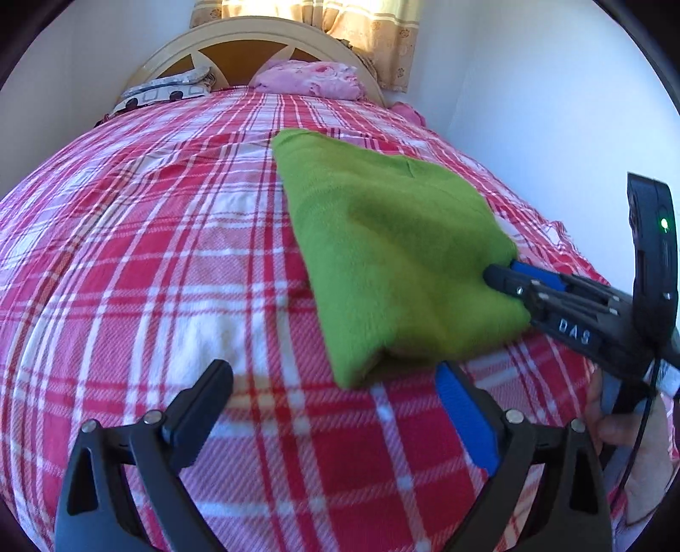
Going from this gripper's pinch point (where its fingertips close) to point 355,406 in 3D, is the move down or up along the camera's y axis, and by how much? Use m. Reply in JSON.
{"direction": "down", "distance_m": 0.022}

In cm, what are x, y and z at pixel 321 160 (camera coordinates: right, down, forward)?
(-0.9, -10.5, 19.5)

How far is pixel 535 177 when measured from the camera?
1065 millimetres

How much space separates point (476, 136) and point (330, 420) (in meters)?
2.077

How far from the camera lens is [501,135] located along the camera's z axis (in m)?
1.223

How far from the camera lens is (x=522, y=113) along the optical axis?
98.9 centimetres

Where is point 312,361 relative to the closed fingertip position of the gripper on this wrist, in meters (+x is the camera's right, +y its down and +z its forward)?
(-0.010, 0.002, -0.003)

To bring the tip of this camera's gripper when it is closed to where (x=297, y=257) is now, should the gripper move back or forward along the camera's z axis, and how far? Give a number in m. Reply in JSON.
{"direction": "forward", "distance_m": 0.046}

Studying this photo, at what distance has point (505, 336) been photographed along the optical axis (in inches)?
5.78

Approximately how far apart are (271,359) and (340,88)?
1.350m

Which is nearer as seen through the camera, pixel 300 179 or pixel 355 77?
pixel 300 179

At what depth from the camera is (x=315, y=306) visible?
0.151m

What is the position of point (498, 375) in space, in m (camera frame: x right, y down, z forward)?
(0.109, 0.057, 0.138)

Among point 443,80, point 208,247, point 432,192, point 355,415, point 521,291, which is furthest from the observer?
point 443,80

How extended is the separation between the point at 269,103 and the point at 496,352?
3.113 feet

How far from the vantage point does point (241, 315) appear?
0.457 ft

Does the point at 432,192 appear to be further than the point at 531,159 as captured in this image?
No

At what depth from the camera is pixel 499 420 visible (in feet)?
0.208

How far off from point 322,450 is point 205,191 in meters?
0.252

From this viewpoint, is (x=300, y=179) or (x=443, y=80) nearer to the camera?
(x=300, y=179)

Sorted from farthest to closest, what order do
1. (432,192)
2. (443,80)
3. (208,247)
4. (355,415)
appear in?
(443,80)
(432,192)
(208,247)
(355,415)

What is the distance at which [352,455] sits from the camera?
9.8 cm

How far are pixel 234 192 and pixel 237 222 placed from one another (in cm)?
5.8

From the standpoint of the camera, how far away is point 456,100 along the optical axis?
4.955 ft

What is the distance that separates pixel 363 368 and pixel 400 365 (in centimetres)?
2.9

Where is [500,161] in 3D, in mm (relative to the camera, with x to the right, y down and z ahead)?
(1113, -842, 1300)

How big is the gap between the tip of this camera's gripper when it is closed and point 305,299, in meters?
0.039
